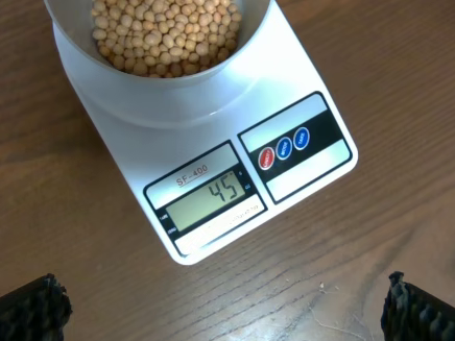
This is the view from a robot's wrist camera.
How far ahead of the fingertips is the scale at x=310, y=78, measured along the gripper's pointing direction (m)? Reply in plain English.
The scale at x=310, y=78 lies ahead of the gripper tips, along the gripper axis, by 0.175 m.
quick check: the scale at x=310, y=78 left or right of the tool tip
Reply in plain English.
The side of the gripper that the scale at x=310, y=78 is on is the right.
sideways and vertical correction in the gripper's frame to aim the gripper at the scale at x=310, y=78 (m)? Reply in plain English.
Aligning the claw with the scale at x=310, y=78 in the gripper's frame takes 0.058 m to the right and 0.033 m up.
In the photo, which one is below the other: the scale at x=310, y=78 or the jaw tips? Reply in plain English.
In the photo, the jaw tips are below the scale at x=310, y=78.
